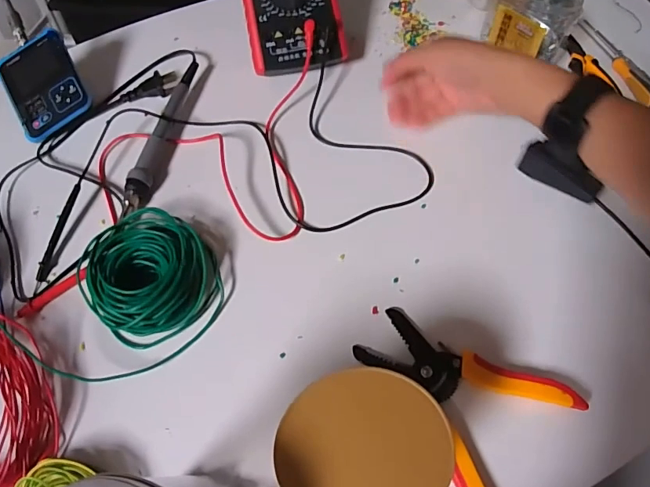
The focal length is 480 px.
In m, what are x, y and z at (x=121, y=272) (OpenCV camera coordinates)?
(-0.158, 0.021, 0.349)

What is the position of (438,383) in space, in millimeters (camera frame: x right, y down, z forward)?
(77, 96, 313)

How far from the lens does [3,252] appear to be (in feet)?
1.18

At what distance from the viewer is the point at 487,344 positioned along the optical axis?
327 mm

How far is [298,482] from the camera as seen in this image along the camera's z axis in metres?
0.20

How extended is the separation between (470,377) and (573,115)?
0.20 meters

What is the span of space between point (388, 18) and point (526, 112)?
0.22m

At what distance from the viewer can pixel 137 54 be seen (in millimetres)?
465

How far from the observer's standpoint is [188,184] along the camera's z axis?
0.39m

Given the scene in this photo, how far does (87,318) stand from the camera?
34.0cm

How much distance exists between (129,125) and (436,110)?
11.12 inches

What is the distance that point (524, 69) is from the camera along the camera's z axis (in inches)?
12.97

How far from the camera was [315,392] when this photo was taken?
217 millimetres

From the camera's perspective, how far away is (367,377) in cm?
21.9

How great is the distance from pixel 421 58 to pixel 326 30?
0.10m

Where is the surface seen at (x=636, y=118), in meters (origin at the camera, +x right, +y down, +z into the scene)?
(0.210, -0.087, 0.270)
